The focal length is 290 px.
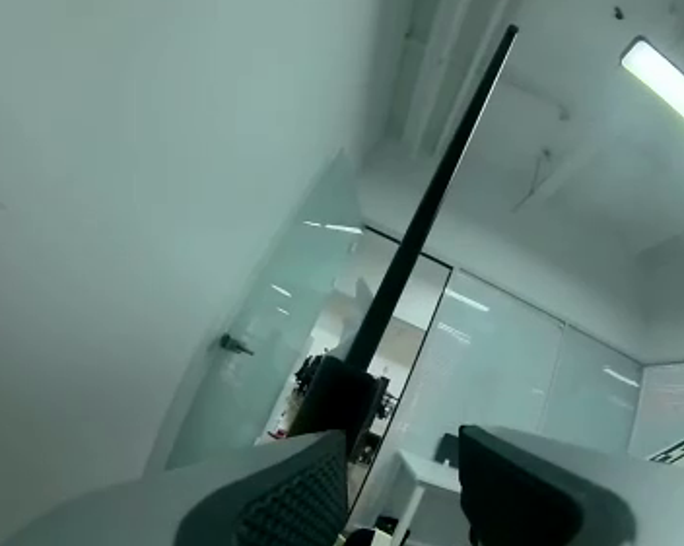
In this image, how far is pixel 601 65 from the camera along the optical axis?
1238 mm

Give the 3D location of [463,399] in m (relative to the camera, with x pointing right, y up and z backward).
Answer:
(0.914, -0.980, -1.999)

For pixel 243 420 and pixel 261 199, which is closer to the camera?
pixel 261 199

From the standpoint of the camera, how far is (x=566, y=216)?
2467 millimetres

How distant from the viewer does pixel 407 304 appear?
7.569 ft

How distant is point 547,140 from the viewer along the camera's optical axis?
1.994 metres

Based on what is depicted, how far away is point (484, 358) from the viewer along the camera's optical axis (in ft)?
6.869

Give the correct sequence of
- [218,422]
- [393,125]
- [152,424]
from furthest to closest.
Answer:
[393,125] → [218,422] → [152,424]

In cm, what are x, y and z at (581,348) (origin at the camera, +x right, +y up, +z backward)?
(214.6, -68.0, -204.7)

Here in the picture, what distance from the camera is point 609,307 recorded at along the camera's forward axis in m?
2.135

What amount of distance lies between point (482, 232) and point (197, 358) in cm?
238.6

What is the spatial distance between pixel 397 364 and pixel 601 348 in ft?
6.529

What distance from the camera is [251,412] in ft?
6.128

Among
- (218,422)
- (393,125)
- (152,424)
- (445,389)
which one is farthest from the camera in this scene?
(393,125)

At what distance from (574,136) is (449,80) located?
1.118m

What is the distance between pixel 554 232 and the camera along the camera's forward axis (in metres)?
2.417

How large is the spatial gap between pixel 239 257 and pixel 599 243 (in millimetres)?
3313

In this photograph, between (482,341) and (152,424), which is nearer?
(152,424)

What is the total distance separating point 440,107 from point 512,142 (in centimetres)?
71.6

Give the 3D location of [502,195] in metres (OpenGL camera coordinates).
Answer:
(1.547, 0.791, -2.558)

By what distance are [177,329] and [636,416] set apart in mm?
3706

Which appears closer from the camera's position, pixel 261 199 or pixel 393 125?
pixel 261 199

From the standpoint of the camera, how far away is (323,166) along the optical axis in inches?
72.42
